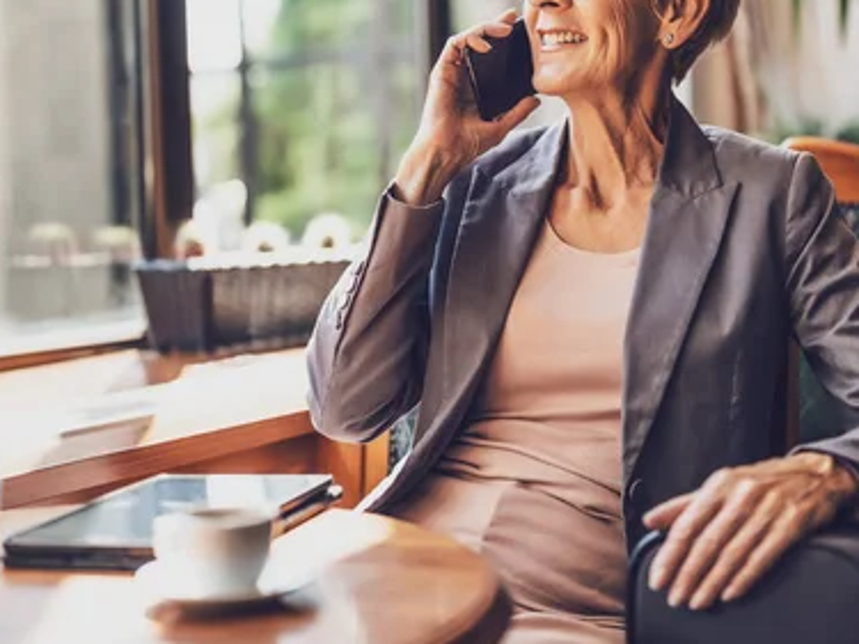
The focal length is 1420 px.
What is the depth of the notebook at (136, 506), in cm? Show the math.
Edges: (8, 566), (330, 474)
Actual size: about 30.5 cm
Size in pixels = sqrt((330 - 8)^2 + (566 - 474)^2) = 335 px
Distance from the camera = focal length * actual size / size in pixels = 1420 * 30.5 / 335 = 129.3 cm
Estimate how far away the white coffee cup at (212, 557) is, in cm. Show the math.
Edges: (153, 548), (270, 548)
Actual size: about 8.7 cm
Size in pixels = 270 - 153 = 117 px
Distance from the camera = focal length * actual size / size in pixels = 1420 * 8.7 / 117 = 105.6 cm
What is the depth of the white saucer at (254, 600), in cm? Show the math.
Edges: (136, 585), (309, 585)
Actual size: about 13.0 cm
Size in pixels = 309 - 136 = 173 px
Distance from the camera = focal length * actual size / size in pixels = 1420 * 13.0 / 173 = 106.7 cm
